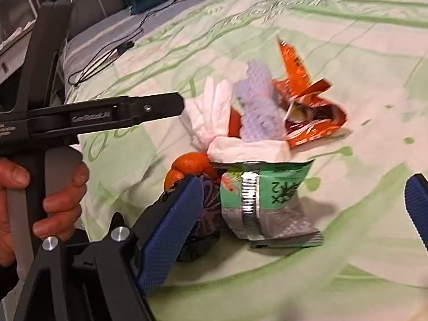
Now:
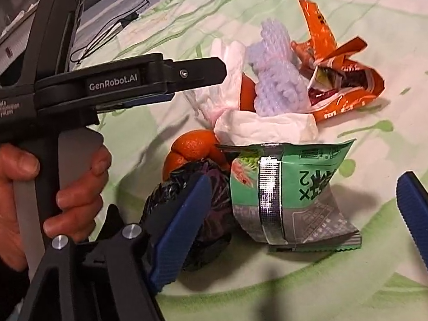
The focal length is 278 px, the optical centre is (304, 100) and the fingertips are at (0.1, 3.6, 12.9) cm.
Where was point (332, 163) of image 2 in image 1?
[296, 177]
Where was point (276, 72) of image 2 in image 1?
[258, 107]
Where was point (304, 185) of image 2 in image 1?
[275, 192]
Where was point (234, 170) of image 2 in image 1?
[223, 181]
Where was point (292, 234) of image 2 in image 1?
[266, 230]
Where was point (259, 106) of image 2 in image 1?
[244, 134]
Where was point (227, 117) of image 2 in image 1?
[218, 142]
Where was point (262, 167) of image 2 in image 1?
[244, 179]
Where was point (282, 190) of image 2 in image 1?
[260, 196]
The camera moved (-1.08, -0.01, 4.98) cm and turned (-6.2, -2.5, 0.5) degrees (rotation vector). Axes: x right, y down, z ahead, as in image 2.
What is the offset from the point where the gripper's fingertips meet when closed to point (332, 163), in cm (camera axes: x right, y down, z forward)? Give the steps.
In image 1: (296, 177)
Lens distortion: small
Without the rotation = (296, 177) rotated by (6.2, 2.5, -0.5) degrees = (309, 145)
Shift in x = 309 - 332 = -23 px
Pixels from centre = 309 - 304 = 5 px
Depth = (focal length · move right - pixels from centre · move ahead) / shift = (278 · (-1.08) - 5 · 4.98) / (-23) = (-300.24 - 24.9) / (-23) = -325.14 / (-23) = 14.1 cm
Right of the camera = (x - centre x) · depth / focal length = (332 - 304) · 14.1 / 278 = 1.4 cm
Down from the camera = (y - centre y) · depth / focal length = (163 - 100) · 14.1 / 278 = 3.2 cm
Offset = (right, down, depth) - fingertips = (1.4, 3.2, 14.1) - (0.1, 3.6, 12.9) = (1.3, -0.4, 1.2) cm
Between the fingers? maybe
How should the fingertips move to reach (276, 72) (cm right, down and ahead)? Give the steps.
In image 1: (258, 107)
Lens distortion: small
Without the rotation = (258, 107) rotated by (6.2, 2.5, -0.5) degrees = (270, 77)
Shift in x = 270 - 276 = -6 px, too small to triangulate
Estimated depth ≈ 21.6 cm
Right of the camera = (x - centre x) · depth / focal length = (276 - 304) · 21.6 / 278 = -2.2 cm
Down from the camera = (y - centre y) · depth / focal length = (72 - 100) · 21.6 / 278 = -2.2 cm
Offset = (right, down, depth) - fingertips = (-2.2, -2.2, 21.6) - (0.1, 3.6, 12.9) = (-2.3, -5.8, 8.7) cm
Between the fingers? no
